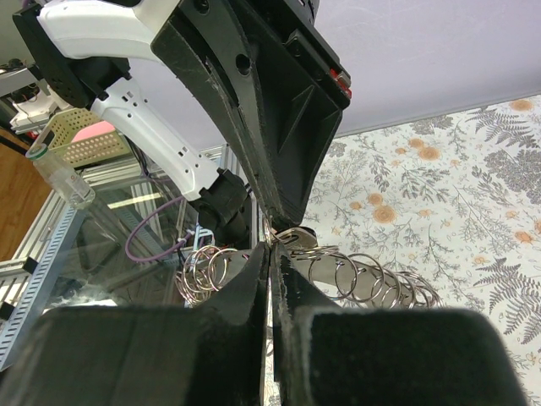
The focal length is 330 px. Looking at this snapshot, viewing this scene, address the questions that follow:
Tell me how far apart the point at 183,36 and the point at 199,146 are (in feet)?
2.362

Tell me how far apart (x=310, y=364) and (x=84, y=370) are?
21 millimetres

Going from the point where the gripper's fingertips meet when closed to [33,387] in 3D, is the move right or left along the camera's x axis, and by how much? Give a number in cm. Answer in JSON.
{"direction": "left", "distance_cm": 2.1}

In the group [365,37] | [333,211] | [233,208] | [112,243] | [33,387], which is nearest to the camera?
[33,387]

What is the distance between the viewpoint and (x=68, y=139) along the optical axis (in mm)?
1071

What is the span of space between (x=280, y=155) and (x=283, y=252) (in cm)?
5.7

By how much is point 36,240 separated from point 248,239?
0.538 meters

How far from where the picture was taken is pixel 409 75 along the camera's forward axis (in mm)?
737

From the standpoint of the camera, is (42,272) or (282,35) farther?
(42,272)

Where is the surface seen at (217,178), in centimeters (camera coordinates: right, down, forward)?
(-8.9, -4.6, 52.9)

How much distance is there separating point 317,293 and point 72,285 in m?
0.732

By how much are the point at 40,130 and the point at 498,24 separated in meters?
1.451

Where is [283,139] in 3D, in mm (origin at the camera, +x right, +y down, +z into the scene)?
(5, -34, 168)

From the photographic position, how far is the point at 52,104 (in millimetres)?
1200

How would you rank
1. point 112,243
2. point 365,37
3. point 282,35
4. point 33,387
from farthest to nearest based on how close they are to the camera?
point 112,243 → point 365,37 → point 282,35 → point 33,387

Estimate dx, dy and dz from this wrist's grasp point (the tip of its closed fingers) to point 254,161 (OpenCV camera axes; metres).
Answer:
(-0.008, -0.041, 0.012)

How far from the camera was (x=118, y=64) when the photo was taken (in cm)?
44.3

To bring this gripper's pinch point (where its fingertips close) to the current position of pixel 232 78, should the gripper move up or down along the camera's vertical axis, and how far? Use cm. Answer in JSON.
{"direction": "up", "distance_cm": 8.1}

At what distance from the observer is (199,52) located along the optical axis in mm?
167

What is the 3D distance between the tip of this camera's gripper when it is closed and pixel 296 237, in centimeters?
1.8

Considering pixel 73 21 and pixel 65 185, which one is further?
pixel 65 185

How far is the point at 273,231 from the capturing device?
16.2cm

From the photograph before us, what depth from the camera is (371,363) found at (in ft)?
0.101

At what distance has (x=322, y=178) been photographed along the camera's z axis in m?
0.692

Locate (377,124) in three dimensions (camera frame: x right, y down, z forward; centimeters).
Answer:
(26.1, -20.6, 82.8)

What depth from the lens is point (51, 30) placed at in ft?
1.176

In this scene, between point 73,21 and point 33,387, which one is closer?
point 33,387
